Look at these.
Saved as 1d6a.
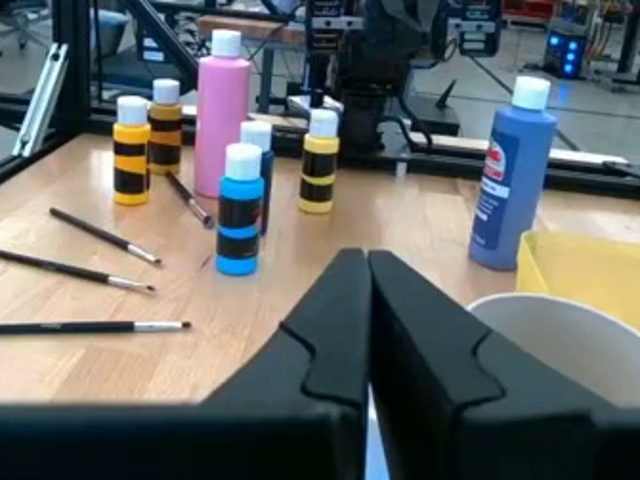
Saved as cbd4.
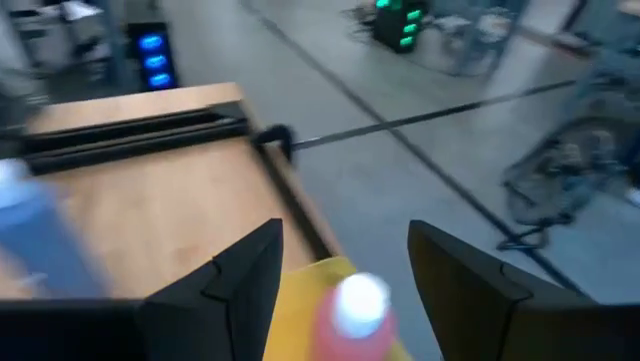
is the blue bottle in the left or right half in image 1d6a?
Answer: right
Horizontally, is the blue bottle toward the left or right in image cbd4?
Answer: left
